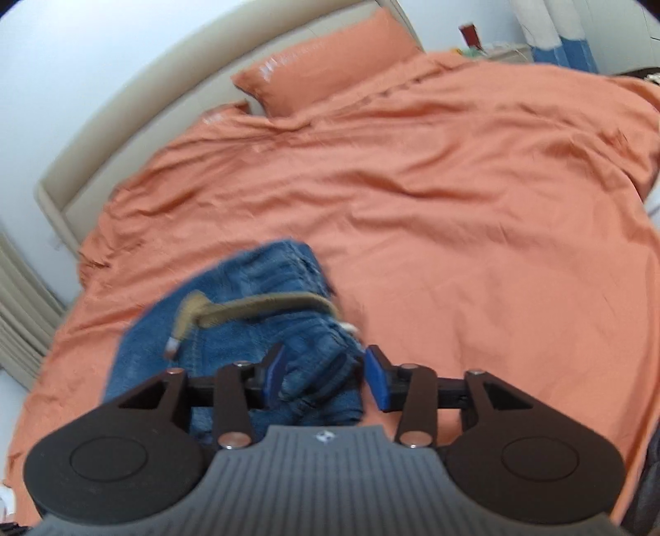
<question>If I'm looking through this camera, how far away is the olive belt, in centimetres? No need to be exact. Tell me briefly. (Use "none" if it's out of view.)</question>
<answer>22 cm, roughly.</answer>
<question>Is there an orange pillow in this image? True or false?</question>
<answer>True.</answer>
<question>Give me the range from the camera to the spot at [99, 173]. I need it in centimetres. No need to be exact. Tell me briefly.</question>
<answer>The depth is 104 cm.</answer>
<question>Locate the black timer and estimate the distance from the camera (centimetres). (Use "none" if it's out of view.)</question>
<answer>none</answer>
